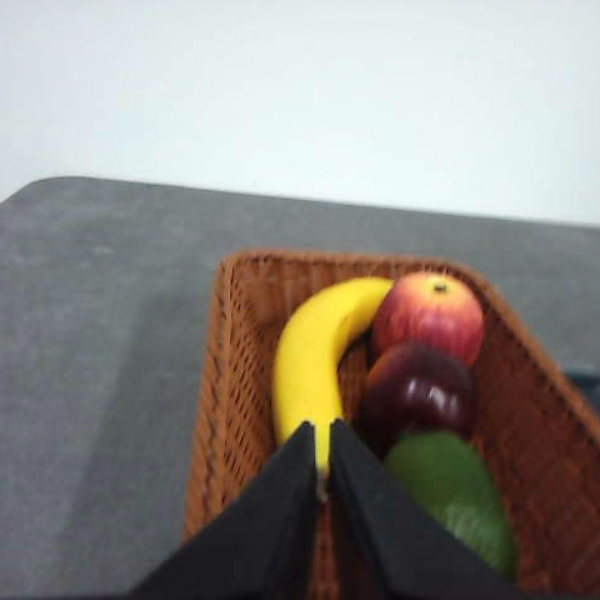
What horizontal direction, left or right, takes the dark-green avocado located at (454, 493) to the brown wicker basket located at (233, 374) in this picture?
left
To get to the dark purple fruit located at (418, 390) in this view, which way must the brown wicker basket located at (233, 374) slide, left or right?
right
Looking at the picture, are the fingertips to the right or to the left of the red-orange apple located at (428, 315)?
left
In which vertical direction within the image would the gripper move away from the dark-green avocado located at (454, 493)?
up
